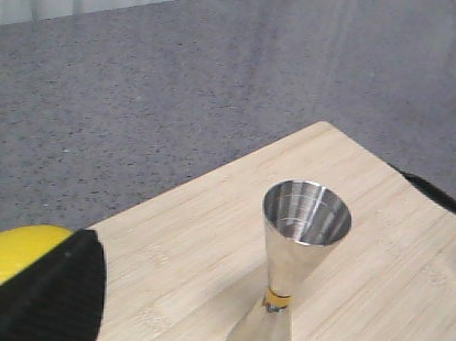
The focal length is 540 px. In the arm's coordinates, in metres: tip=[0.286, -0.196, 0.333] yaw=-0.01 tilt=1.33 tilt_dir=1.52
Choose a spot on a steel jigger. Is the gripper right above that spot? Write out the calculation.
Steel jigger: at (306, 217)
Spot straight below the gripper: below the picture
Offset right in the picture ≈ 0.032 m
Offset up in the picture ≈ 0.131 m
Picture right, in the arm's axes = (cos(yaw), sin(yaw)) = (cos(-0.01), sin(-0.01)) = (1.000, -0.010)
Picture up, in the arm's axes = (-sin(yaw), cos(yaw)) = (0.010, 1.000)
Move = offset right · picture right + offset up · picture up = 0.032 · (1.000, -0.010) + 0.131 · (0.010, 1.000) = (0.033, 0.131) m
Target = tip + move = (0.286, -0.196) + (0.033, 0.131) = (0.319, -0.065) m
Length of the move = √(0.033² + 0.131²) = 0.135 m
Lined up (within 0.02 m)? 0.135 ≥ 0.02, so no
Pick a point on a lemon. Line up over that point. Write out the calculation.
Lemon: at (0, 255)
Spot straight below the gripper: below the picture
Offset right in the picture ≈ -0.116 m
Offset up in the picture ≈ 0.106 m
Picture right, in the arm's axes = (cos(yaw), sin(yaw)) = (cos(-0.01), sin(-0.01)) = (1.000, -0.010)
Picture up, in the arm's axes = (-sin(yaw), cos(yaw)) = (0.010, 1.000)
Move = offset right · picture right + offset up · picture up = -0.116 · (1.000, -0.010) + 0.106 · (0.010, 1.000) = (-0.115, 0.107) m
Target = tip + move = (0.286, -0.196) + (-0.115, 0.107) = (0.171, -0.089) m
Length of the move = √((-0.115)² + 0.107²) = 0.157 m
Lined up already (within 0.02 m)? 0.157 ≥ 0.02, so no
